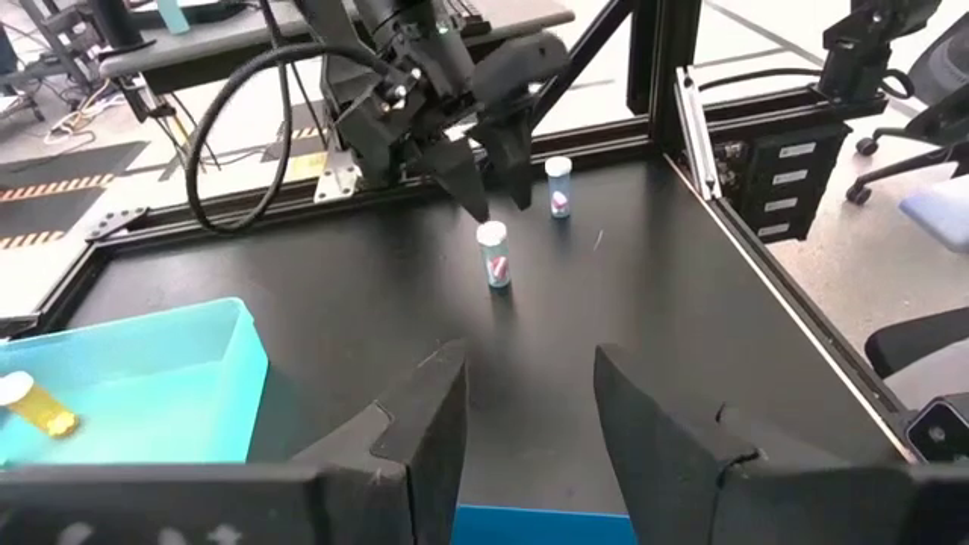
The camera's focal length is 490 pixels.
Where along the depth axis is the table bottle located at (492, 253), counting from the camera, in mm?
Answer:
452
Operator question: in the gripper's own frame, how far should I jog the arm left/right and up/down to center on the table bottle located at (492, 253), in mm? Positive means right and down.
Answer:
-8, 79
